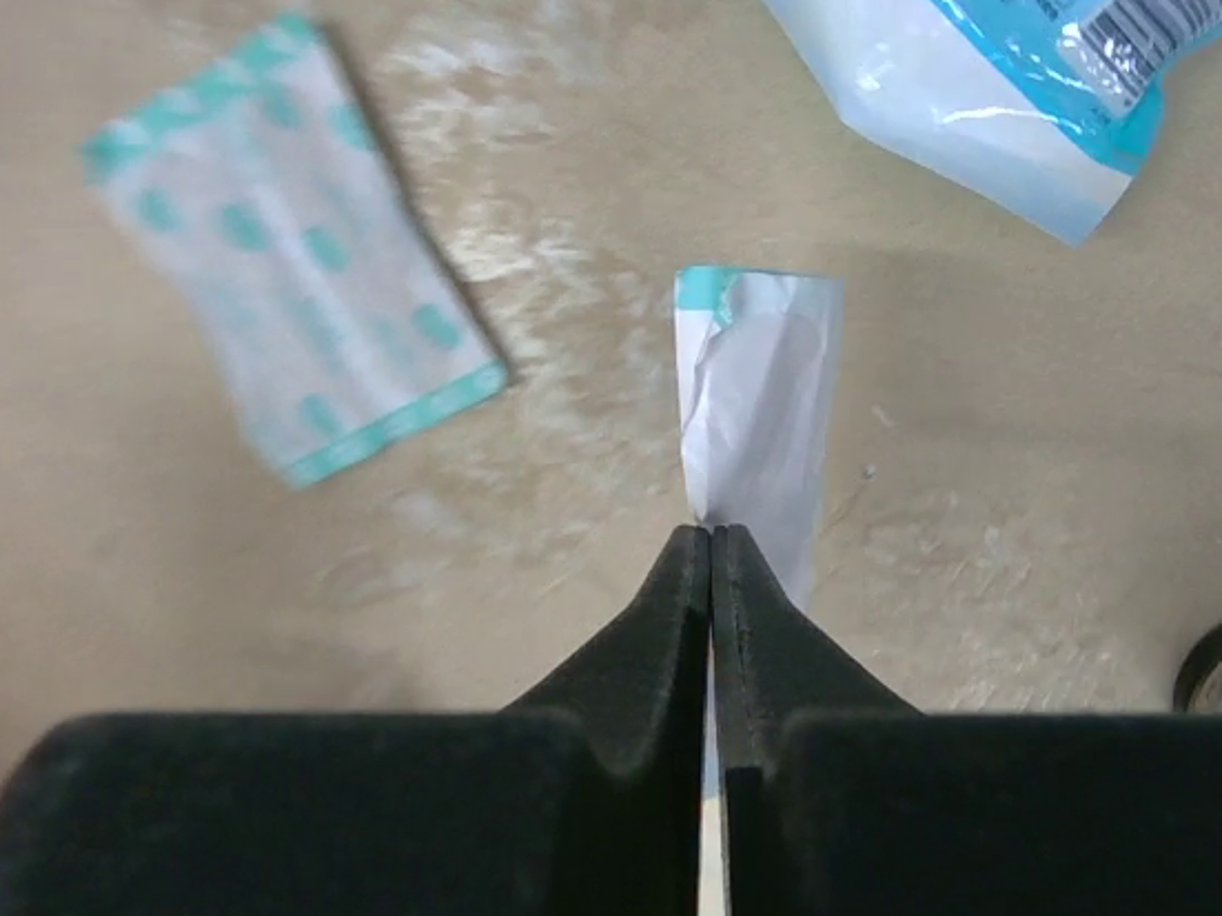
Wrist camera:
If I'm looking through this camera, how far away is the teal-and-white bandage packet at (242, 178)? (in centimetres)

20.6 centimetres

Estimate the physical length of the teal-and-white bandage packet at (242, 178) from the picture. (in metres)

0.087 metres

